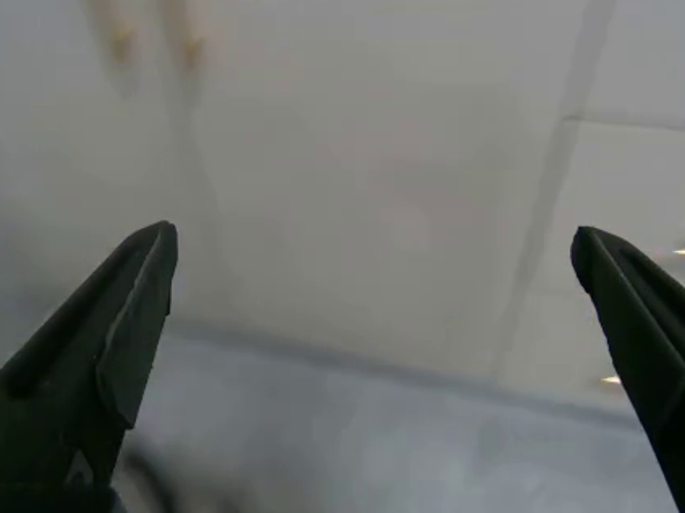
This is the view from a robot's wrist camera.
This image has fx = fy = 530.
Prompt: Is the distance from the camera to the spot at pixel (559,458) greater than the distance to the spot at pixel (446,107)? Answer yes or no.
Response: yes

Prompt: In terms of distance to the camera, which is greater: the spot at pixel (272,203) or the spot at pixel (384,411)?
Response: the spot at pixel (384,411)

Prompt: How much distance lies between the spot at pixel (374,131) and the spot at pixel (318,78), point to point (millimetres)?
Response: 73 mm

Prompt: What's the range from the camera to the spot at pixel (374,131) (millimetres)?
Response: 508 mm

